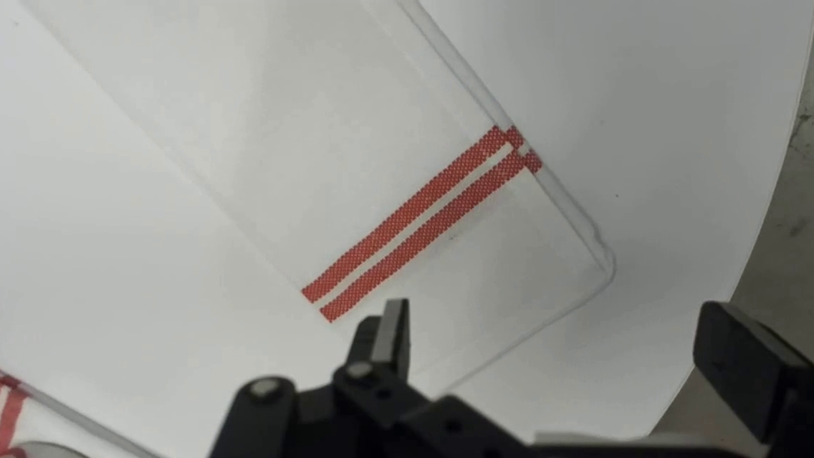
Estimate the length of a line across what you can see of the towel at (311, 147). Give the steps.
Actual span ≈ 13.4 cm
Opposite edges: (234, 221), (425, 40)
Span in pixels = √((425 - 234)² + (221 - 40)²) = 263 px
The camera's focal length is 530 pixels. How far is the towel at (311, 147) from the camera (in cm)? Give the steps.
Distance from the camera = focal length × actual span / span in pixels = 530 × 13.4 / 263 = 27.0 cm
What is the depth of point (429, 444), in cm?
8.8
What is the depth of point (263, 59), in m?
0.246
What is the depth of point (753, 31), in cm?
23.4
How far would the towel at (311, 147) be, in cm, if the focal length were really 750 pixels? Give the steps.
Distance from the camera = focal length × actual span / span in pixels = 750 × 13.4 / 263 = 38.2 cm
